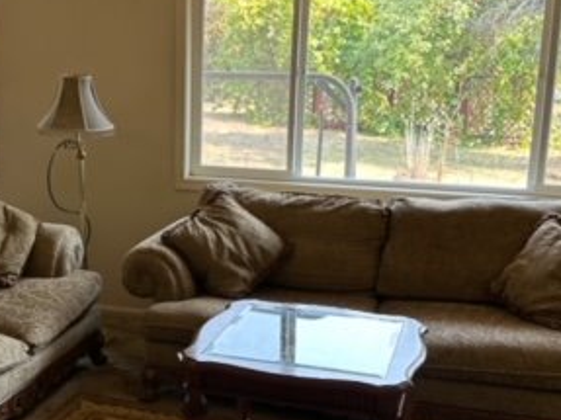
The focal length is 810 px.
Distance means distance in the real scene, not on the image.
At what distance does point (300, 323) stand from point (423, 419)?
71 centimetres

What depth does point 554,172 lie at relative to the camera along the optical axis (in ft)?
13.5

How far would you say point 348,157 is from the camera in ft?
14.1

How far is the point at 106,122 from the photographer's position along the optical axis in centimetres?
395

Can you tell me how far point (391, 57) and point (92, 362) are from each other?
2111 mm

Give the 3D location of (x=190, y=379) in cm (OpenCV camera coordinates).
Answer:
(-27, 51, 243)

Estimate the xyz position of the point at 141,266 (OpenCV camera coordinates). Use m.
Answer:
(-0.61, 0.25, 3.48)

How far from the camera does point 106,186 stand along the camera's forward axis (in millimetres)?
4457

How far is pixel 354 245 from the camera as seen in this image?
12.6ft

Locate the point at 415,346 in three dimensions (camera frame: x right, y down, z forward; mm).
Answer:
(430, 444, 2684)

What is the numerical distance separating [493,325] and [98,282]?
1.74 metres

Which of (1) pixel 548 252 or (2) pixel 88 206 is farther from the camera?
(2) pixel 88 206

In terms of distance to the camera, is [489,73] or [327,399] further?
[489,73]

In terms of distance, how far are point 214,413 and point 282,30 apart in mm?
1994

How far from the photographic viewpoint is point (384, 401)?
2287mm

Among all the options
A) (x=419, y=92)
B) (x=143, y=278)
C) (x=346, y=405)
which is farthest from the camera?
(x=419, y=92)

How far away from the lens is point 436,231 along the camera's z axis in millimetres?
3797

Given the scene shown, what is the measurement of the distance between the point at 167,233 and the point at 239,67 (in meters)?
1.12

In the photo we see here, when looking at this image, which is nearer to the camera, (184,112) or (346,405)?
(346,405)

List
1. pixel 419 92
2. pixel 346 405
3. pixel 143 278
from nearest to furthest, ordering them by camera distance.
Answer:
pixel 346 405 → pixel 143 278 → pixel 419 92

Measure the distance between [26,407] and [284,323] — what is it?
1144 millimetres

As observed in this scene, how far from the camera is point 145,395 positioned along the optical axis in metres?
3.43

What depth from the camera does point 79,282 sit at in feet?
11.8
